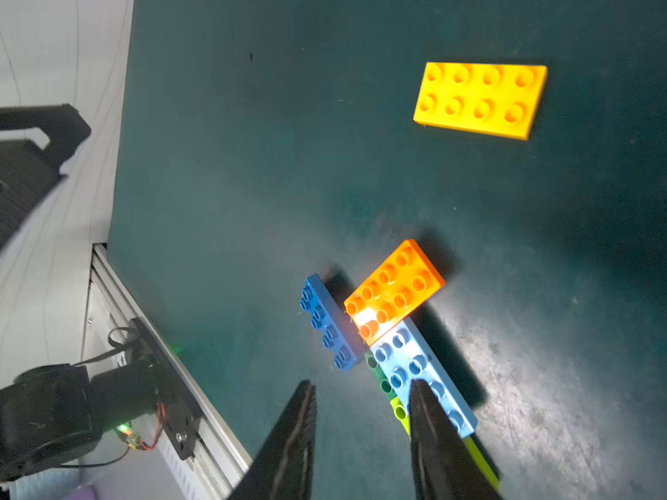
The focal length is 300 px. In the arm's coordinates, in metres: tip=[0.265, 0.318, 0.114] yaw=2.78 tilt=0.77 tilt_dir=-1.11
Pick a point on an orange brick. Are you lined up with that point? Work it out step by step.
Orange brick: at (405, 281)
Going straight down, the gripper lands at: (451, 326)
Gap right in the picture ≈ -0.022 m
Gap up in the picture ≈ 0.025 m
Picture right, in the arm's axes = (cos(yaw), sin(yaw)) = (cos(2.78), sin(2.78)) = (-0.935, 0.354)
Picture up, in the arm's axes = (-sin(yaw), cos(yaw)) = (-0.354, -0.935)
Move = gap right * picture right + gap up * picture up = -0.022 * (-0.935, 0.354) + 0.025 * (-0.354, -0.935) = (0.012, -0.031) m
Goal = tip + move = (0.265, 0.318) + (0.012, -0.031) = (0.277, 0.287) m
Length of the move = sqrt(0.012^2 + (-0.031)^2) = 0.033 m
Lined up (within 0.02 m)? 0.033 >= 0.02, so no
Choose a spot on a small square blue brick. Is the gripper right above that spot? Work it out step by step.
Small square blue brick: at (343, 340)
Going straight down, the gripper lands at: (451, 326)
Gap right in the picture ≈ -0.065 m
Gap up in the picture ≈ -0.015 m
Picture right, in the arm's axes = (cos(yaw), sin(yaw)) = (cos(2.78), sin(2.78)) = (-0.935, 0.354)
Picture up, in the arm's axes = (-sin(yaw), cos(yaw)) = (-0.354, -0.935)
Move = gap right * picture right + gap up * picture up = -0.065 * (-0.935, 0.354) + (-0.015) * (-0.354, -0.935) = (0.066, -0.009) m
Goal = tip + move = (0.265, 0.318) + (0.066, -0.009) = (0.331, 0.309) m
Length of the move = sqrt(0.066^2 + (-0.009)^2) = 0.067 m
Lined up (within 0.02 m)? 0.067 >= 0.02, so no
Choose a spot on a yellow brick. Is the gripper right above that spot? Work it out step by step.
Yellow brick: at (472, 97)
Going straight down, the gripper lands at: (451, 326)
Gap right in the picture ≈ 0.015 m
Gap up in the picture ≈ 0.123 m
Picture right, in the arm's axes = (cos(yaw), sin(yaw)) = (cos(2.78), sin(2.78)) = (-0.935, 0.354)
Picture up, in the arm's axes = (-sin(yaw), cos(yaw)) = (-0.354, -0.935)
Move = gap right * picture right + gap up * picture up = 0.015 * (-0.935, 0.354) + 0.123 * (-0.354, -0.935) = (-0.058, -0.110) m
Goal = tip + move = (0.265, 0.318) + (-0.058, -0.110) = (0.207, 0.208) m
Length of the move = sqrt((-0.058)^2 + (-0.110)^2) = 0.124 m
Lined up (within 0.02 m)? 0.124 >= 0.02, so no
